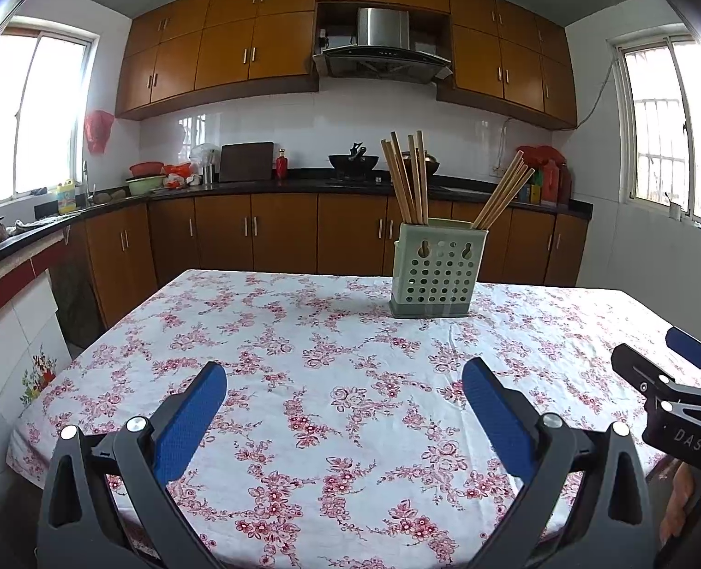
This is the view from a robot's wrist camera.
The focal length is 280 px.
How do the spot at (262, 188) and the pale green perforated utensil holder at (438, 272) compare, which is closer to the camera?

The pale green perforated utensil holder at (438, 272).

Distance of the spot at (327, 513) from the lens (metres)?

0.15 m.

Range to the dark kitchen counter at (263, 184) (metres)?

1.61 m.

For this image, determine the depth of the spot at (193, 63). Report lengths in metres.

1.29 m.

